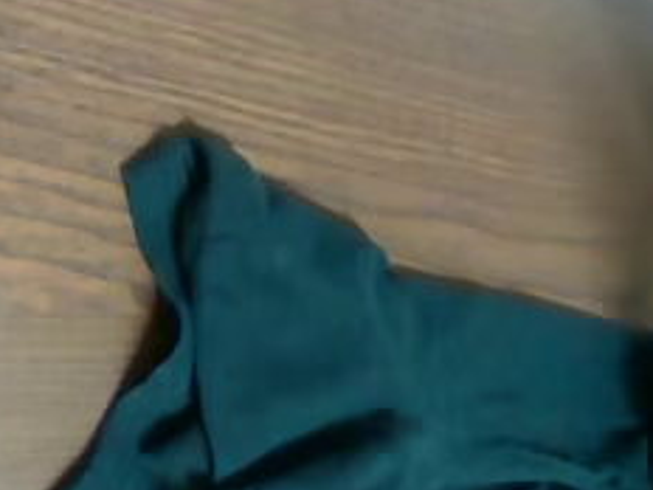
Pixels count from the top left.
From where the camera sits, does the spot at pixel (206, 40) lie nearer than the spot at pixel (423, 313)? Write 1 for yes and 0 for no.
Answer:
1
So how far away from us is the spot at pixel (615, 353) in this picture? (Unit: centimetres) Say it as you would aloud.
Answer:
fifty-five centimetres
Find the distance between the spot at pixel (353, 66) and the camera. (Unit: centimetres) Say it as you would aloud.
Answer:
forty-four centimetres
what is distance of the spot at pixel (409, 356) to the camera
(Unit: centimetres) Say it as you would aloud.
Answer:
forty-three centimetres
For this image, determine the depth of the spot at pixel (479, 167). (Unit: centimetres) Say it as you would aloud.
Answer:
forty-nine centimetres
From the camera, how far is the spot at pixel (358, 32)? (Unit: centimetres) Say it as you would aloud.
Answer:
forty-four centimetres
